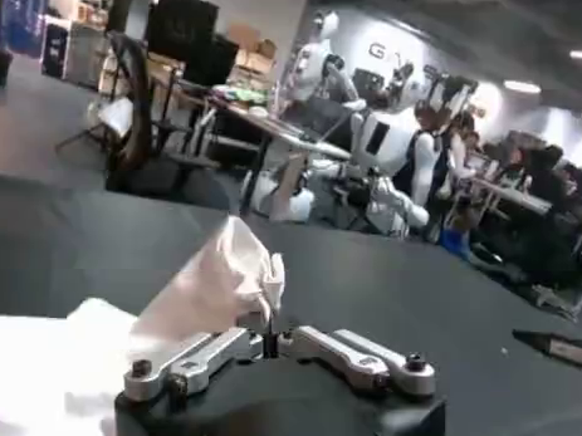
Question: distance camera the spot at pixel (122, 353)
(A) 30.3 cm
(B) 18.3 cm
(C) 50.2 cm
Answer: A

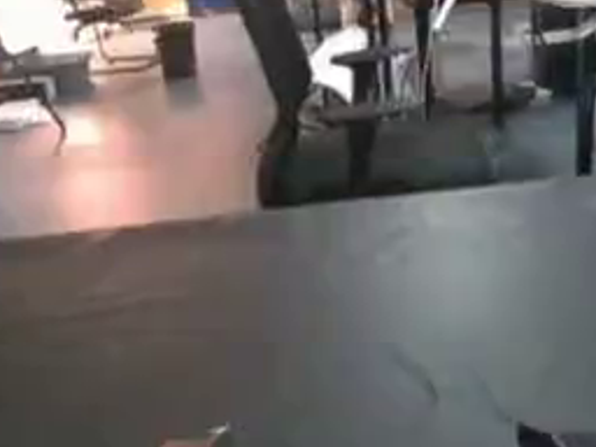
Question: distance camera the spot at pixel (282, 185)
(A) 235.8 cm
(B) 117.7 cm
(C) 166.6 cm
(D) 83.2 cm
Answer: C

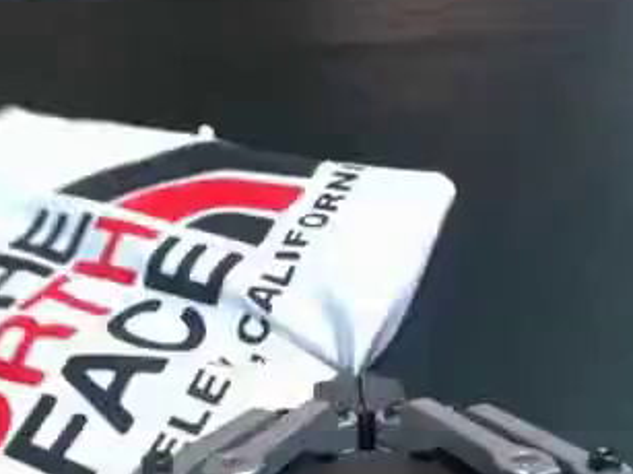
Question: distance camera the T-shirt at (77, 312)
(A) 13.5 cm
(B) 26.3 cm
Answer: B

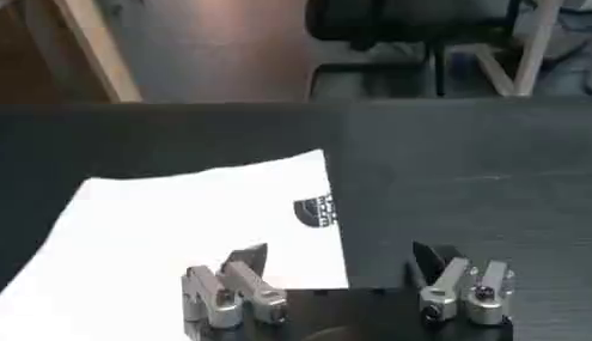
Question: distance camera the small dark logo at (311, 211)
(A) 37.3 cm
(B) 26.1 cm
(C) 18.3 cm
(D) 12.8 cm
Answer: B

